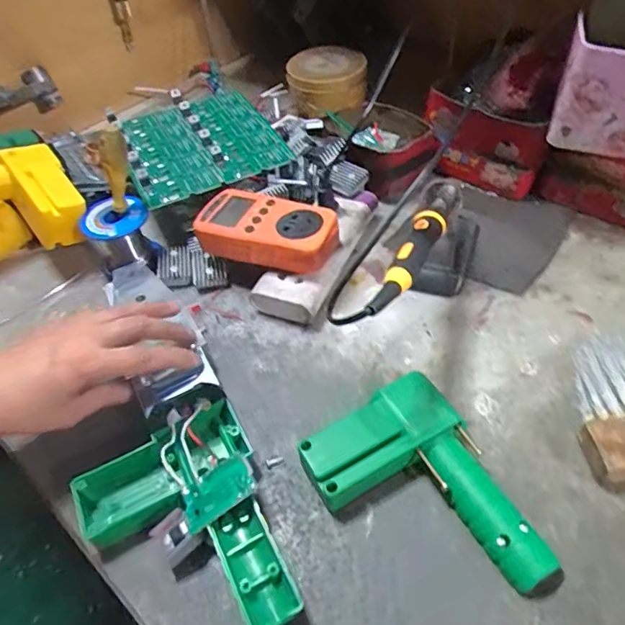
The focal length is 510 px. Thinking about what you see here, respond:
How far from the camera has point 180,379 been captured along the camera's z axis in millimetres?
391

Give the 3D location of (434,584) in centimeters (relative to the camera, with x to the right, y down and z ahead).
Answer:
(7.6, 16.9, 31.5)

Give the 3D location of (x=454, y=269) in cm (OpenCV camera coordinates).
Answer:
(13.3, -4.0, 47.2)

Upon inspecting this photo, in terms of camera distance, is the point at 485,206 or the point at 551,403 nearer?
the point at 551,403

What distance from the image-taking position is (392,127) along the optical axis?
2.030ft

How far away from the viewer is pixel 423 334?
1.451ft

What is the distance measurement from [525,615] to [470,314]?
235 millimetres

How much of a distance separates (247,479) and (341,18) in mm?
800

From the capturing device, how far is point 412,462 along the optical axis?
359 mm

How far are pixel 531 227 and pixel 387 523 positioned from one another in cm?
33.8

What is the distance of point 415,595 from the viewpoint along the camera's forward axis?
0.311 meters

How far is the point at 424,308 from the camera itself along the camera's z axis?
1.506 feet

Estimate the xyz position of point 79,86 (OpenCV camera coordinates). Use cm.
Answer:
(-42.1, -40.9, 91.3)

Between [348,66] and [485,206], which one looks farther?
[348,66]

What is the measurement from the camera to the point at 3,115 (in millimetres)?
607

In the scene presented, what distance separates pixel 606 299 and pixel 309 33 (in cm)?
62.9

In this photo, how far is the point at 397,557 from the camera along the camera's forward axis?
1.071ft

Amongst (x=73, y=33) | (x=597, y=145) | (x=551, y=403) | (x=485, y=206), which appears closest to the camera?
(x=551, y=403)

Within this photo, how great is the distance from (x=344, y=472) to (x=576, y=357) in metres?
0.216

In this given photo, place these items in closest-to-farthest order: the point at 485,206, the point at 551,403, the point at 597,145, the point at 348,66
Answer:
the point at 551,403
the point at 597,145
the point at 485,206
the point at 348,66

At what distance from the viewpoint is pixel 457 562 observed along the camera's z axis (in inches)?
12.70

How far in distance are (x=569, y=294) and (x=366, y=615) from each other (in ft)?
1.062

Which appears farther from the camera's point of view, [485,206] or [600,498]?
[485,206]
